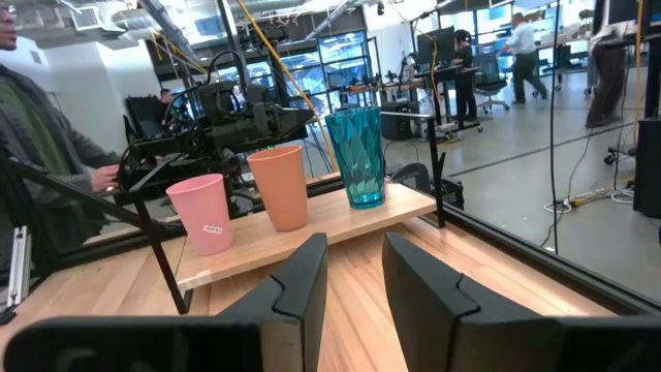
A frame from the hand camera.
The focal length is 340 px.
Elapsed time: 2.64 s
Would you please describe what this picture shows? A black two-fingered gripper faces a raised wooden shelf with colourful drinking vessels on it, with people and desks in a busy workspace behind.
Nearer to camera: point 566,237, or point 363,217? point 363,217
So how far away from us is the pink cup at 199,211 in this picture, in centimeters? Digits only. 47.2
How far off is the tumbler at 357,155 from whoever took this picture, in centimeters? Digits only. 53.1
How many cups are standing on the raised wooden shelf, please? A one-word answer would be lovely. Three
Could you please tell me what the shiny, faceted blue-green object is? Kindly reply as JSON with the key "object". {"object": "cup"}
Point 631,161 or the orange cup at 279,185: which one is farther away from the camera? point 631,161
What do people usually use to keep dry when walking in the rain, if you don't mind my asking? An umbrella or raincoat
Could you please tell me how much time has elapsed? 2.64 seconds
